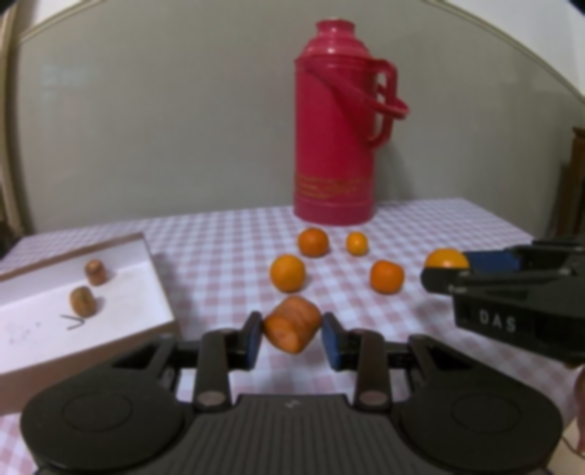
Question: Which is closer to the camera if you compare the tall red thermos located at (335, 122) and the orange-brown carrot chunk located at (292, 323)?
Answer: the orange-brown carrot chunk

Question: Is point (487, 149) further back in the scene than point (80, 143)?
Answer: yes

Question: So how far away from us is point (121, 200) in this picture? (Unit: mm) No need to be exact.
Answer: ~527 mm

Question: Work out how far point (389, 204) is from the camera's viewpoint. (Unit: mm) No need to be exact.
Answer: ~585 mm

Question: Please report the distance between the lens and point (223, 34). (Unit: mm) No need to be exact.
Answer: ~432 mm

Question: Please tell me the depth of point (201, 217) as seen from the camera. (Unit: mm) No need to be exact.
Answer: ~515 mm

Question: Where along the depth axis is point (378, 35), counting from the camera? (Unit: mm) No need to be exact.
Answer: ~476 mm

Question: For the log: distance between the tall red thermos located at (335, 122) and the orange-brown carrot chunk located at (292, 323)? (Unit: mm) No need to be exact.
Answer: ~352 mm

